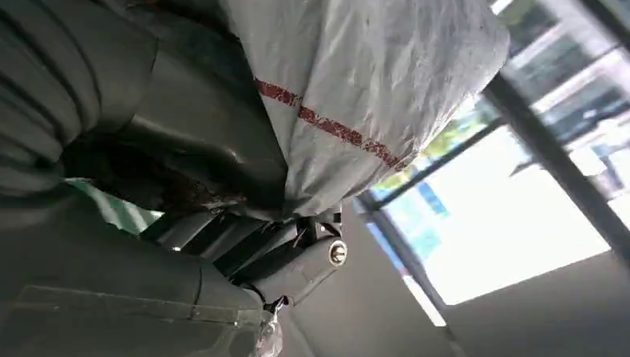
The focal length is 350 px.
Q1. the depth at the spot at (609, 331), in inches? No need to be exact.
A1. About 62 inches from the camera.

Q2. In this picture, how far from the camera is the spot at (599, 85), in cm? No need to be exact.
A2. 161 centimeters from the camera.

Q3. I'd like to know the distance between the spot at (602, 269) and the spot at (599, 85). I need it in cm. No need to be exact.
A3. Looks like 86 centimeters.

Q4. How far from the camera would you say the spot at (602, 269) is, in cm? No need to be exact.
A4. The depth is 158 centimeters.

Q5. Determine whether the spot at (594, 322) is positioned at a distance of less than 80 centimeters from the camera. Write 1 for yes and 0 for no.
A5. 0

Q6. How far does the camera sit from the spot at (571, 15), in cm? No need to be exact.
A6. 163 centimeters, roughly.

